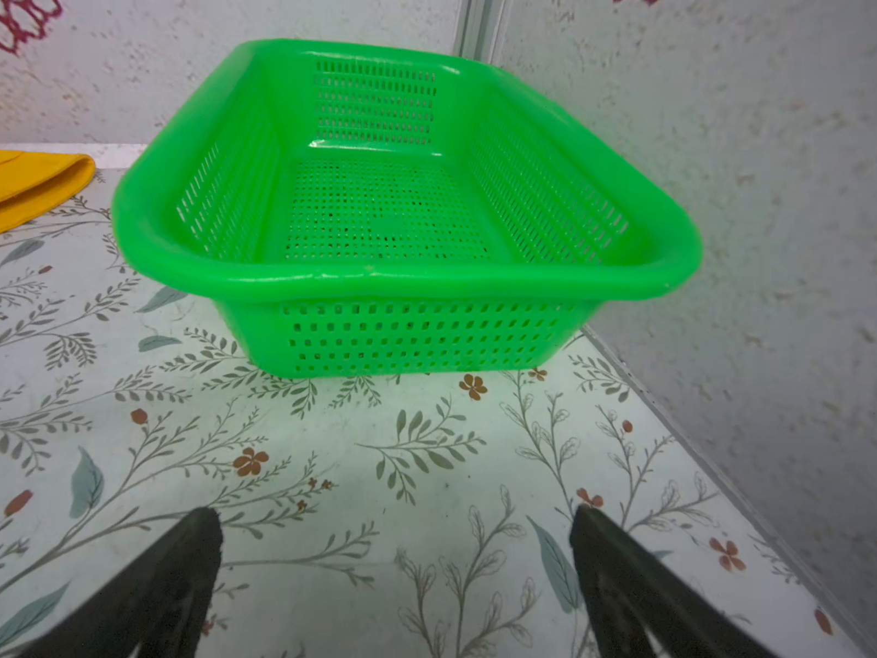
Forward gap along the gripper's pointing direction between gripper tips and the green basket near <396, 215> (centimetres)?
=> 29 centimetres more.
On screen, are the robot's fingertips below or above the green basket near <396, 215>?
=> In the image, the robot's fingertips are below the green basket near <396, 215>.
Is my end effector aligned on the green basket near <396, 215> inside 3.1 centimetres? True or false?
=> true
